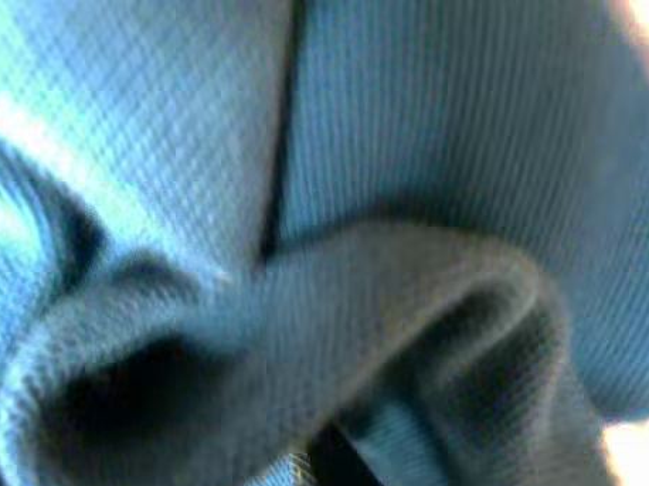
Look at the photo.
Estimate the gripper-frame move that brings the fingertips to the fabric near x=230, y=233. Report lengths in mm.

5 millimetres to the left, then 42 millimetres up, then 1 millimetre forward.

